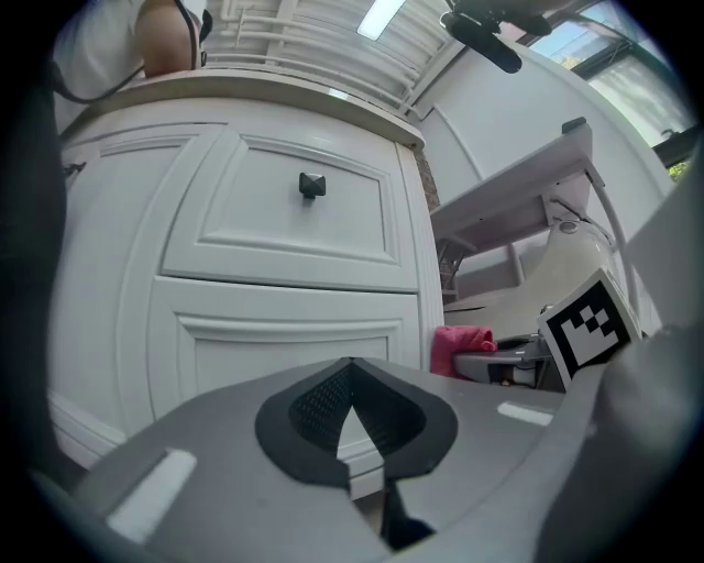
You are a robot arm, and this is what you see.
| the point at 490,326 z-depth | 38 centimetres. |
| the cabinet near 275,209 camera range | 16 centimetres. |
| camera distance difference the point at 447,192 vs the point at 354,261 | 99 centimetres. |
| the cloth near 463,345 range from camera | 17 centimetres. |
